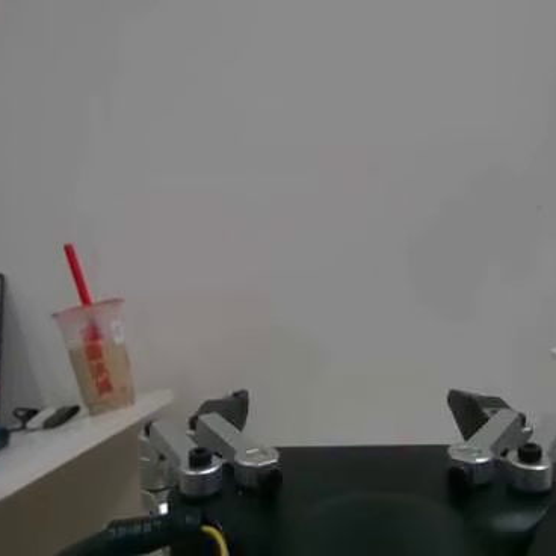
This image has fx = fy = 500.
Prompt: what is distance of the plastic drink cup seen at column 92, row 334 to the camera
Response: around 64.9 cm

